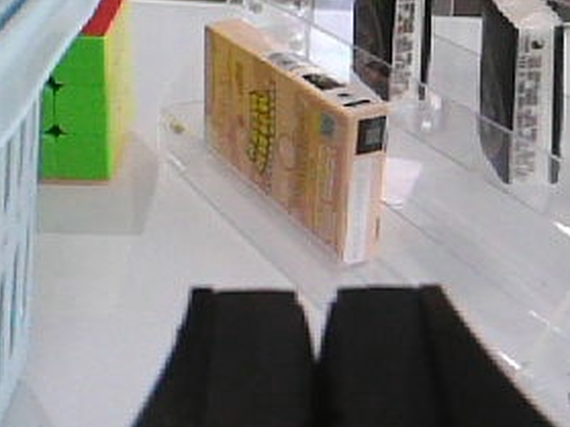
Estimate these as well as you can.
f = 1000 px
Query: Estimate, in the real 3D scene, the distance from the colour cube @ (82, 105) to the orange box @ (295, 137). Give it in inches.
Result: approx. 5.0 in
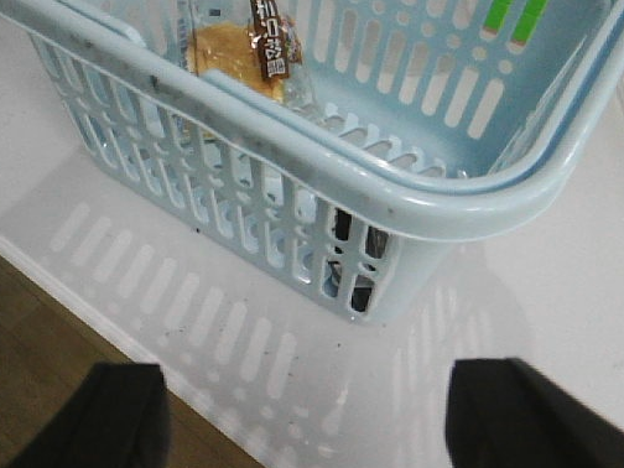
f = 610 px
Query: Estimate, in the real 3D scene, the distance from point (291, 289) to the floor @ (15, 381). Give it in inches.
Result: approx. 37.2 in
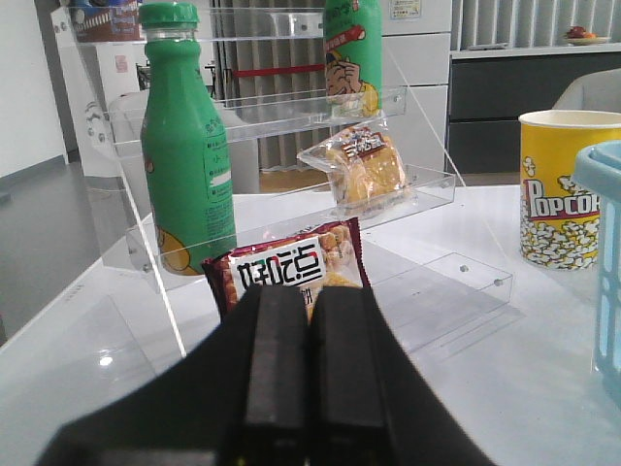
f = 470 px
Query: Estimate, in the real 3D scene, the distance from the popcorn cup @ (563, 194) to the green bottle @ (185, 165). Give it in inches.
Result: approx. 16.6 in
